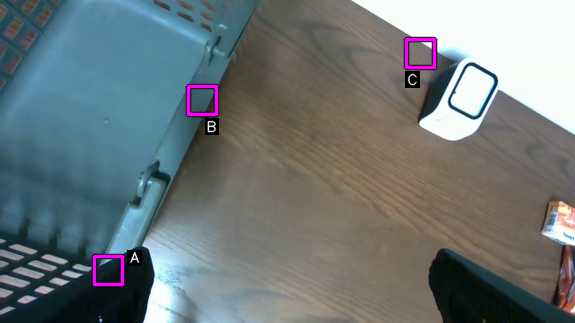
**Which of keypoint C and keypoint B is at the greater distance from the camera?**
keypoint C

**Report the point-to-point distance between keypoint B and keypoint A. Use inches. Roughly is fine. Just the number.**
9

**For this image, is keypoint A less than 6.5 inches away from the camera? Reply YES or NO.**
YES

